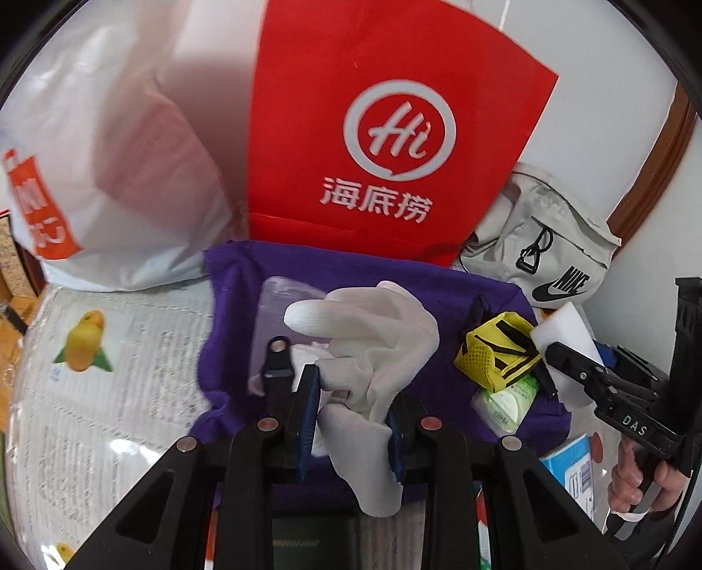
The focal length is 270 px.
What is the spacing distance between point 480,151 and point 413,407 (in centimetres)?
20.3

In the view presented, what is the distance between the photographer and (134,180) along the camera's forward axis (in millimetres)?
117

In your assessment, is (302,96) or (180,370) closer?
(302,96)

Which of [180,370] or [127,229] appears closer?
[127,229]

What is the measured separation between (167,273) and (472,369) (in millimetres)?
285

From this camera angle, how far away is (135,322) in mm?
189

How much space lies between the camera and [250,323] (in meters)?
0.21

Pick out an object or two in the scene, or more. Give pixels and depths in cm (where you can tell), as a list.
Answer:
- red paper bag (373, 132): 16.6 cm
- clear plastic pouch (281, 303)
- blue box (571, 474)
- purple cloth (439, 290): 28.7 cm
- sponge (566, 329): 15.7 cm
- white plastic bag (110, 176)

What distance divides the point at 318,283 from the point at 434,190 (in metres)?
0.13

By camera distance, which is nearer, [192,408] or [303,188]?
[192,408]

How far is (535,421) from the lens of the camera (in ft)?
0.71

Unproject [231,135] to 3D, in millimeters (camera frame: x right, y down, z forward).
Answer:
(-126, -185, 232)

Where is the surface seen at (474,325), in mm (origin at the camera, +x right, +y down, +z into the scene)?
(139, 23, 269)

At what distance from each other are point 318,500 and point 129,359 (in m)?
0.19

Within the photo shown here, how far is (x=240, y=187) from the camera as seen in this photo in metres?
0.24

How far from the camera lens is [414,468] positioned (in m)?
0.06

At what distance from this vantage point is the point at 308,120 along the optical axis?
0.16 m

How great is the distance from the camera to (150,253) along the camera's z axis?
0.17 metres
